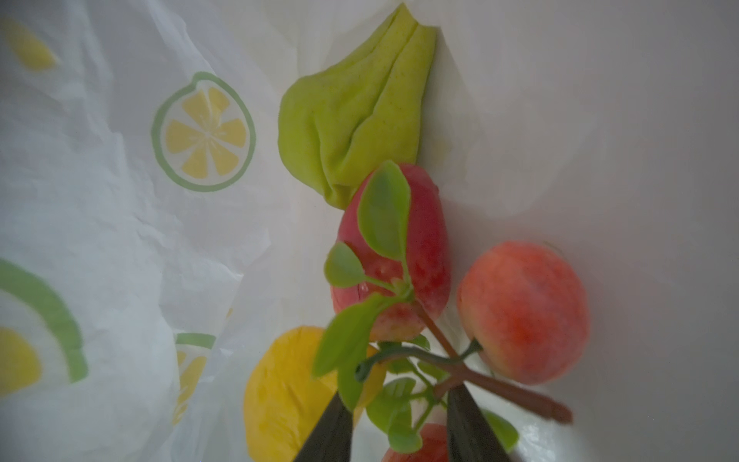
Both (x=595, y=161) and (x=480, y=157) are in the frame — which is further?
(x=480, y=157)

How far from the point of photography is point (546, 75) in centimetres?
8.1

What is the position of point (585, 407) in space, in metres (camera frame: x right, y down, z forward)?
(0.069, 0.056, 0.088)

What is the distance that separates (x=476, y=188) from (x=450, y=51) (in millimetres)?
53

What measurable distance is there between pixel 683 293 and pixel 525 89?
0.07 m

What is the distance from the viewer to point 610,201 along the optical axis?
7.3 cm

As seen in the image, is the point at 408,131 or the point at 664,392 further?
the point at 408,131

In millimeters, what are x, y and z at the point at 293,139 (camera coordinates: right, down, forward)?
(-40, -40, 118)

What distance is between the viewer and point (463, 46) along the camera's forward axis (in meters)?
0.10

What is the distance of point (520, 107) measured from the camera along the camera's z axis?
0.09 metres

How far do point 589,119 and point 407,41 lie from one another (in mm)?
76

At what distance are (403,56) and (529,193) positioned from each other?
0.239 ft

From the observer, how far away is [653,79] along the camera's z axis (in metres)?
0.06

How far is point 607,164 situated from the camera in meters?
0.07

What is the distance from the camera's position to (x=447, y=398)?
8.6cm

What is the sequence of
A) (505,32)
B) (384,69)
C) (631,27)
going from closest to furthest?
(631,27) < (505,32) < (384,69)

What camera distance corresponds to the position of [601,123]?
0.07 m
